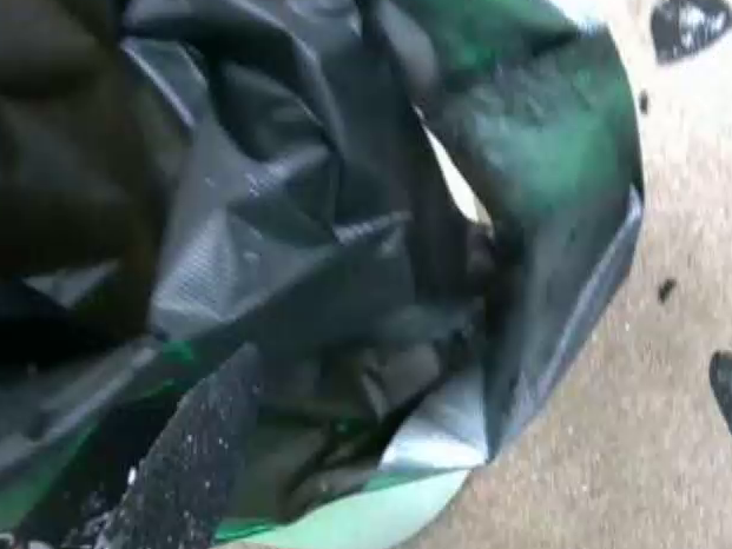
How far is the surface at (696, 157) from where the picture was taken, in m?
I'd estimate 0.382 metres.
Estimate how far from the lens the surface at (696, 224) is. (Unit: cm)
Maybe 36.6 centimetres.
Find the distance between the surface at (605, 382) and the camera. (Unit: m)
The depth is 0.361 metres.
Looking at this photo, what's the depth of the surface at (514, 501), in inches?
That's 14.4 inches.
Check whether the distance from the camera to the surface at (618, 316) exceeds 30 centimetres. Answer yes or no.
Yes
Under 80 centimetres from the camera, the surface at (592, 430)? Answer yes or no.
Yes
